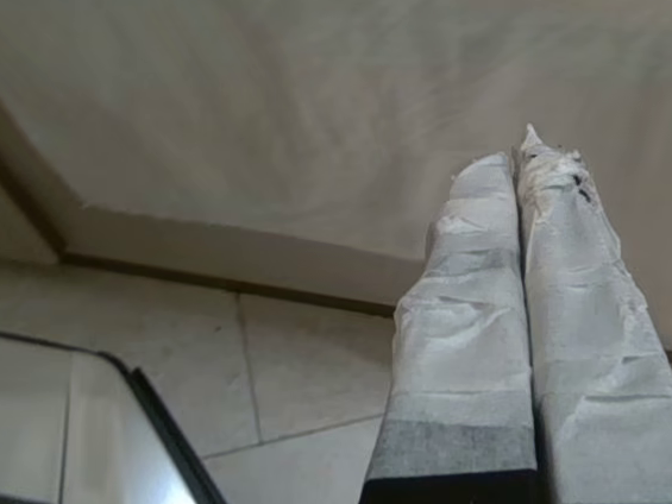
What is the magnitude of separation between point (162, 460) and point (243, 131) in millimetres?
202

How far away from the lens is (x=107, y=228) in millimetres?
691

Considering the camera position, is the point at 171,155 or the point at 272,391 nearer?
the point at 171,155

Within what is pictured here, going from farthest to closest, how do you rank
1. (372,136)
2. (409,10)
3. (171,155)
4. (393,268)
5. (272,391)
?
(272,391) > (393,268) > (171,155) > (372,136) > (409,10)

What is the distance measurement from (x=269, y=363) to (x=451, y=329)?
0.663 metres

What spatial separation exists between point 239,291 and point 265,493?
18.9 cm

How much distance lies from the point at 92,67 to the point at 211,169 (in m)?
0.106

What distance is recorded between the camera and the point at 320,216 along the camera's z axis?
1.806 feet

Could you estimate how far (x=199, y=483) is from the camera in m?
0.488

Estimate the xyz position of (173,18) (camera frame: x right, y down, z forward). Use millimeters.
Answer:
(-84, -124, 417)

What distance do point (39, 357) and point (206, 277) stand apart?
249 mm

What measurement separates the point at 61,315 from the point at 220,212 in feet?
0.886

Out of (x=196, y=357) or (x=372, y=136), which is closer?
(x=372, y=136)

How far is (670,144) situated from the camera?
1.226ft

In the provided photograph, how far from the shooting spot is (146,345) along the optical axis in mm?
764

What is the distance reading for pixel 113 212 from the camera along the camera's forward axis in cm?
65.4

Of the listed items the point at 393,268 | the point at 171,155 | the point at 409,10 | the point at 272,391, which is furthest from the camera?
the point at 272,391

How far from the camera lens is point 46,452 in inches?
18.93

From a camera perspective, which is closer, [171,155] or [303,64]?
[303,64]

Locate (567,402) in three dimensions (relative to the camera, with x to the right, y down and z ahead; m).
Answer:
(0.025, 0.016, 0.081)

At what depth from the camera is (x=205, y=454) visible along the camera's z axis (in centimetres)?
72.0

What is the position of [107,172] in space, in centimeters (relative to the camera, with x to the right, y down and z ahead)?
(-16.3, -5.8, 58.6)

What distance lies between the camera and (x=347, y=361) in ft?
2.424
